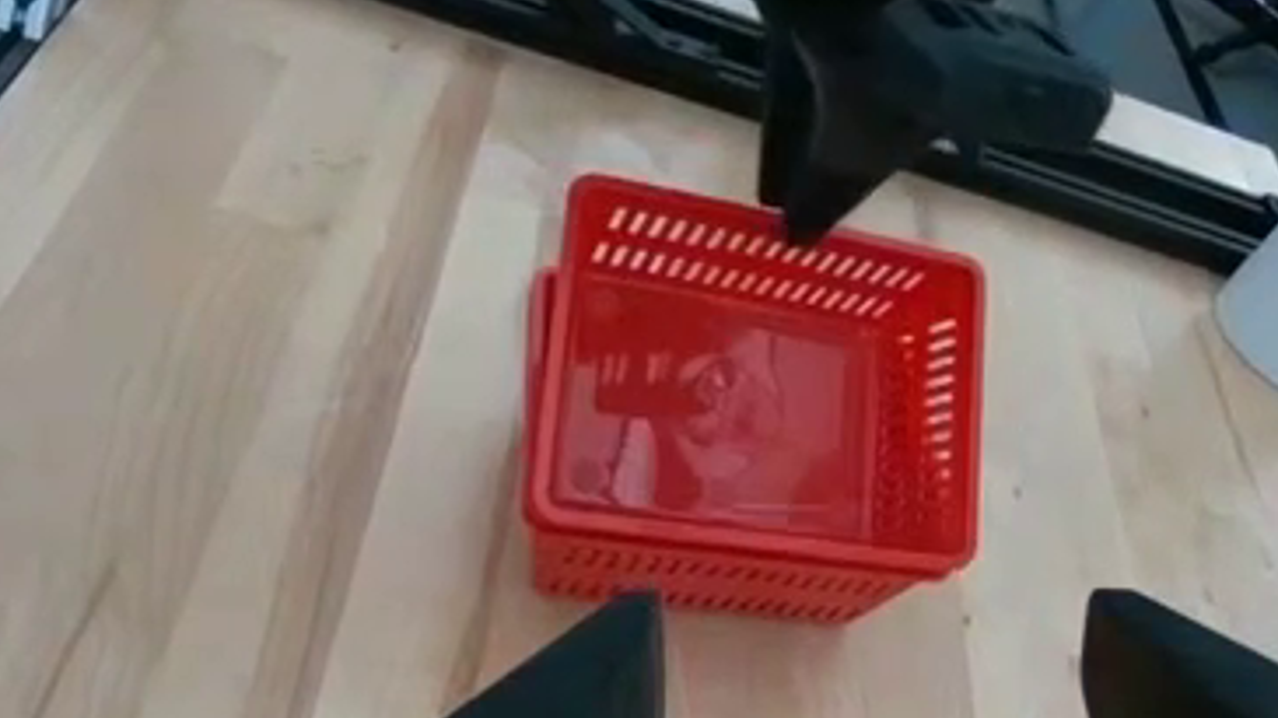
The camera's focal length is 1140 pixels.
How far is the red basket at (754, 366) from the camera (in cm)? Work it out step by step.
True size ≈ 13.8 cm
Edges: (733, 612), (774, 214)
Size in pixels = √((774 − 733)² + (612 − 214)²) = 400 px
Depth = focal length × true size ÷ size in pixels = 1140 × 13.8 ÷ 400 = 39.3 cm
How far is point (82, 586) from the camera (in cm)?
34.2
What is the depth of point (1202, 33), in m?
3.269
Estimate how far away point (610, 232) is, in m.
0.386
